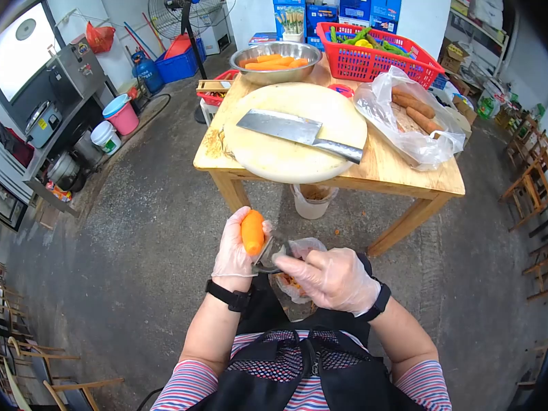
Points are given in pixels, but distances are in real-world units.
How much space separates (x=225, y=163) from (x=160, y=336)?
101.0 centimetres

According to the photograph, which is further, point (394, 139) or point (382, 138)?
point (382, 138)

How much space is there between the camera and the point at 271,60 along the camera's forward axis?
69.8 centimetres

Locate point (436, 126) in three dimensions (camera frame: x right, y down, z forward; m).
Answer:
(0.514, -0.250, 0.481)

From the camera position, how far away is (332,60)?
595 mm

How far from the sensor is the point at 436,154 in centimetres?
40.6

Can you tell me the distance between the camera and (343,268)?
254 mm

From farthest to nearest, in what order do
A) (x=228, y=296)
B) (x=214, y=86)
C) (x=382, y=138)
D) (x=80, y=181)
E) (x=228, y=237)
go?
(x=80, y=181) > (x=214, y=86) > (x=382, y=138) > (x=228, y=237) > (x=228, y=296)

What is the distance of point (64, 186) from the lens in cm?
97.9

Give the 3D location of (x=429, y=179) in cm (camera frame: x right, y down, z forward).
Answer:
(41.5, -7.0, 44.7)

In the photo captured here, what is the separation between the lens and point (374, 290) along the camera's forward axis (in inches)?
10.75

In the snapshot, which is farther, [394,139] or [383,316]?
[394,139]

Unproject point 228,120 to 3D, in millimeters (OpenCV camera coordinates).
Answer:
(-120, -227, 524)

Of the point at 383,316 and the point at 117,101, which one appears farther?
the point at 117,101

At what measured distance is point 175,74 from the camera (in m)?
1.928

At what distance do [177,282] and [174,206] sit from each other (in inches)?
19.84

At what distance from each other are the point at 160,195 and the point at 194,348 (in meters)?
1.262

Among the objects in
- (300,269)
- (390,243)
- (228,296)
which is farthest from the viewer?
(390,243)

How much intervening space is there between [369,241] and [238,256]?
3.481 feet

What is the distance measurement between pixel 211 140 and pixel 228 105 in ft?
0.535

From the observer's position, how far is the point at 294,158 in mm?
448

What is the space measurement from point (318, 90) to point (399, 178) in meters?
0.352

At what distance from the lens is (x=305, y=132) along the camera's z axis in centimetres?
46.5
